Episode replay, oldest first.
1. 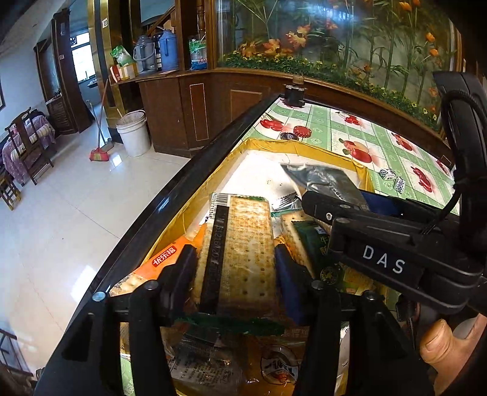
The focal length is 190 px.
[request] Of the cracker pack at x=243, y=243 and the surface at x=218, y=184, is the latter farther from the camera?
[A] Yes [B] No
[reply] [A] Yes
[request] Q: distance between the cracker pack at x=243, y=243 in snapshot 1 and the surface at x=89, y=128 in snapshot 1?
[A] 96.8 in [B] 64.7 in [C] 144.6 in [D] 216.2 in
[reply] [C] 144.6 in
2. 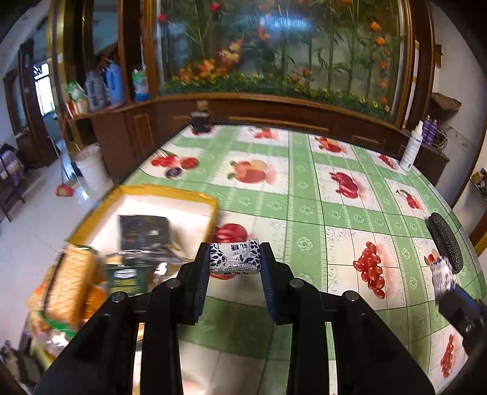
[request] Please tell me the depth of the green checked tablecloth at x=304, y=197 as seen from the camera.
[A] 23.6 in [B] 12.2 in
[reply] [B] 12.2 in
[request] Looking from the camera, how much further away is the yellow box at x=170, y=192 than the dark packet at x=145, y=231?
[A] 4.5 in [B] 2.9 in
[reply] [B] 2.9 in
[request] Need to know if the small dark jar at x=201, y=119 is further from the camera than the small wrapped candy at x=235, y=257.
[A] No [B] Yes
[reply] [B] Yes
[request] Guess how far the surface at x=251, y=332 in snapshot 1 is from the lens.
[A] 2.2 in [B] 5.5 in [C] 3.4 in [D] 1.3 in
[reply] [C] 3.4 in
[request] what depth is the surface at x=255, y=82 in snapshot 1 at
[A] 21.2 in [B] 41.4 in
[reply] [B] 41.4 in
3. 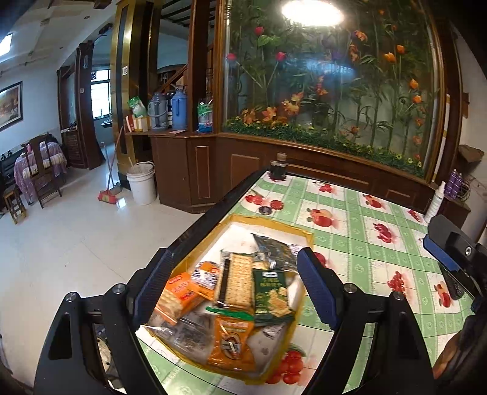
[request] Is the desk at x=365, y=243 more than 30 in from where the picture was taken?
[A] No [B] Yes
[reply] [A] No
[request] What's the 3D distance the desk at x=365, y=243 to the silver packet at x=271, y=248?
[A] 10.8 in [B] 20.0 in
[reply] [A] 10.8 in
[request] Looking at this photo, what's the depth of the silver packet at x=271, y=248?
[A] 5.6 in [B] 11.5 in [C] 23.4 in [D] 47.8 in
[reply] [B] 11.5 in
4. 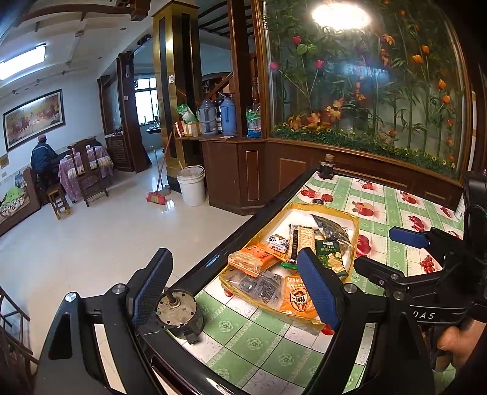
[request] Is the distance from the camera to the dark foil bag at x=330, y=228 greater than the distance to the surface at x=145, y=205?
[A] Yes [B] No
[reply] [B] No
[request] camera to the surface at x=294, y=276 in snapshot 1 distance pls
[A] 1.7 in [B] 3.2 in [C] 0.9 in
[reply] [B] 3.2 in
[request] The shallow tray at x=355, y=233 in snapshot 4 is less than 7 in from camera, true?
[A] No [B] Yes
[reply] [A] No
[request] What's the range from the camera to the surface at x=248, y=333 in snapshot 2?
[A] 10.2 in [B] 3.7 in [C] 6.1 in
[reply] [C] 6.1 in
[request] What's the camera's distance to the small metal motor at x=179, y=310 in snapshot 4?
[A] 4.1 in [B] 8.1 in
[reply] [B] 8.1 in
